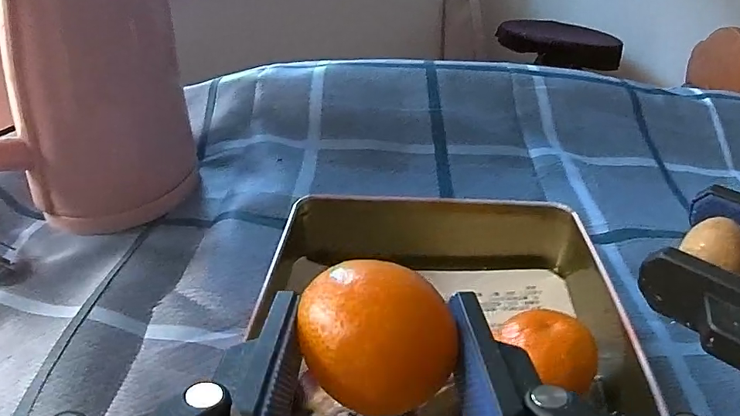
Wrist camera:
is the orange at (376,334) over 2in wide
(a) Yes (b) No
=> b
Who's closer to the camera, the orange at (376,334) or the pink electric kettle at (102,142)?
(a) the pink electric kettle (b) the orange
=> b
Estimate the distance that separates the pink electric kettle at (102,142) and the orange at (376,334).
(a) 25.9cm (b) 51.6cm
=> a
